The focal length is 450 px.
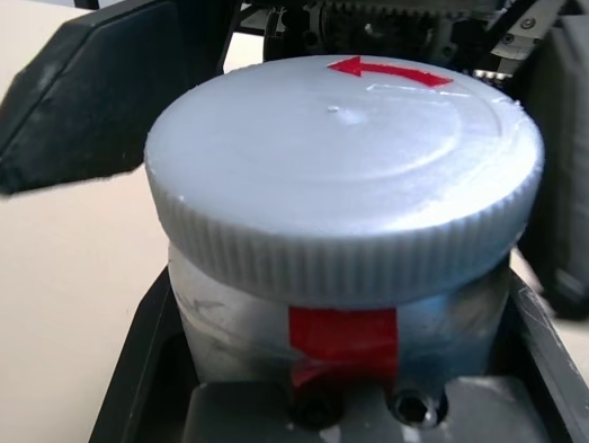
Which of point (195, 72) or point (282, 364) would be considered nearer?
point (282, 364)

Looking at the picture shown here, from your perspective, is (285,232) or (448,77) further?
(448,77)

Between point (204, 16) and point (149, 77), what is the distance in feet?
0.08

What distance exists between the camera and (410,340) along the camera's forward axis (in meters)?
0.06

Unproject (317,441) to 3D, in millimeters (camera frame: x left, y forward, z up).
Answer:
(-3, 55, -27)

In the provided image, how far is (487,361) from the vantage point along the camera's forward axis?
0.255 feet

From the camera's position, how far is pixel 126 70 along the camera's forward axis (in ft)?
0.32

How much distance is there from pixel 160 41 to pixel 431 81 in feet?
0.21

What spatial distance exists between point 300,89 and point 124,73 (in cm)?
4.4

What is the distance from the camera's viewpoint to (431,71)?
0.09 m

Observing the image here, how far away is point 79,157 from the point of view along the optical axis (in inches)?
3.66

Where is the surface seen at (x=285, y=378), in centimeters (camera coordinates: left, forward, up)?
(0.1, 6.6, -2.3)

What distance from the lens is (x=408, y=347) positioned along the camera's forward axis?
0.06 metres

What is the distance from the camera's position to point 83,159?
0.309 feet

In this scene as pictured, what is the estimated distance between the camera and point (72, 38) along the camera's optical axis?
88 mm

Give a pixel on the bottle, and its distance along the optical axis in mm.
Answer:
(341, 321), 61 mm

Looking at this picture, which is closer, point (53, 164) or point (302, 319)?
point (302, 319)

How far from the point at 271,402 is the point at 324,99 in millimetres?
49
